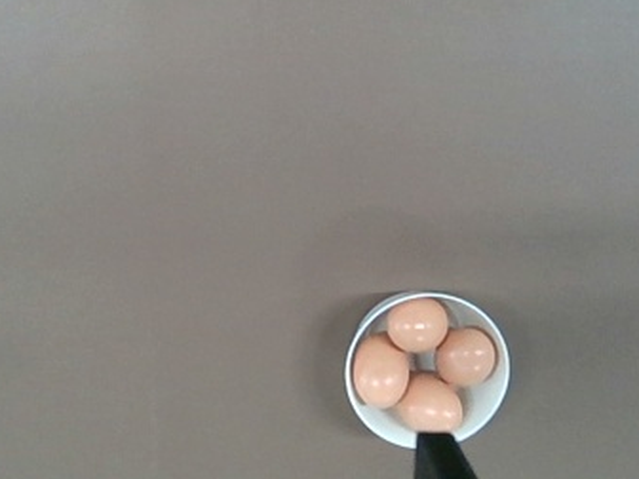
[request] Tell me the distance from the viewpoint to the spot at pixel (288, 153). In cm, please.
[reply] It's about 54.8cm away.
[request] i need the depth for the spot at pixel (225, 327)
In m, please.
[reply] Somewhere near 0.574m.
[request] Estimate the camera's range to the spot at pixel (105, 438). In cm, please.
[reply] About 58.7cm.
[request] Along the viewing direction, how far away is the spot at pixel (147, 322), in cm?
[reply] Its depth is about 56.8cm.
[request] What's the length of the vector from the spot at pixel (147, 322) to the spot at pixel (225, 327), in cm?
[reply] Best guess: 6.1cm.
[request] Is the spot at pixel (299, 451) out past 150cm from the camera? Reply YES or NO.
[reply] NO
